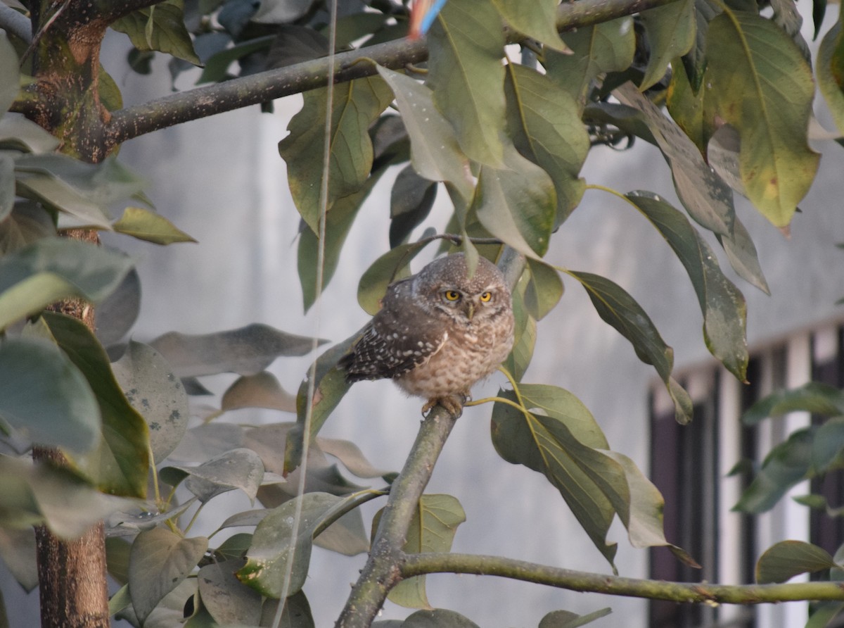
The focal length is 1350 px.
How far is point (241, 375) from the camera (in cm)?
128.4
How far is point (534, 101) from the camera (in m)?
1.02
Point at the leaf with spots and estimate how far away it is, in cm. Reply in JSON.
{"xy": [153, 396], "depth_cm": 107.9}
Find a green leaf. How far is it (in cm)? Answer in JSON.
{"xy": [761, 108], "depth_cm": 102.3}
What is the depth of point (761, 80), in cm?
102.7
